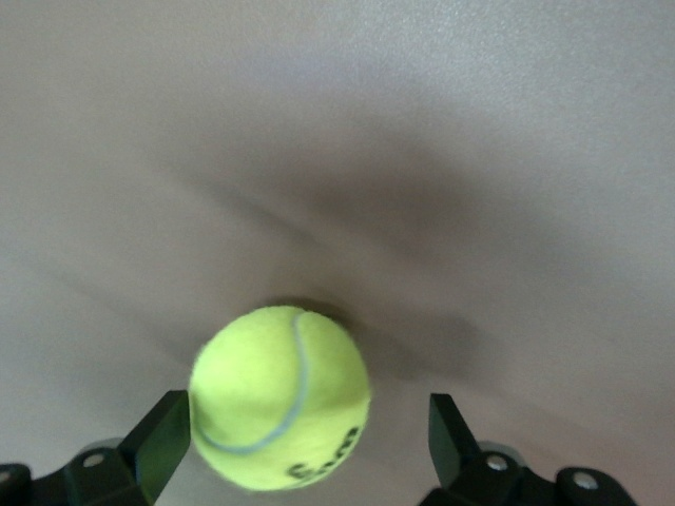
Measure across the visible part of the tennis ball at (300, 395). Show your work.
Actual span ≈ 6.6 cm
Opposite edges: (189, 402), (369, 392)
Span in pixels = √((369 - 189)² + (402 - 392)²) = 180 px
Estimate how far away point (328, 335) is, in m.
0.151
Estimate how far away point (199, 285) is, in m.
0.183
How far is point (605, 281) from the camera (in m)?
0.153
